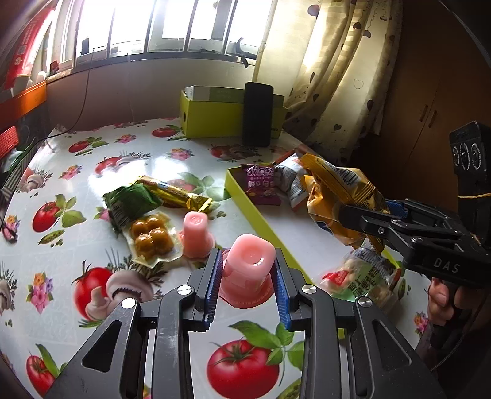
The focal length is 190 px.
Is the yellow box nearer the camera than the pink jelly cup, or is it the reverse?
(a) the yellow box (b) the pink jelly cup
(b)

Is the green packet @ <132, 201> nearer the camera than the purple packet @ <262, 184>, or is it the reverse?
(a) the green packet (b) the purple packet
(a)

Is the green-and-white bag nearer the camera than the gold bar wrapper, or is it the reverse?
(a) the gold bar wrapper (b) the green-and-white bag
(b)

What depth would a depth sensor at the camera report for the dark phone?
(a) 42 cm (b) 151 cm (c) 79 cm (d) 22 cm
(a)

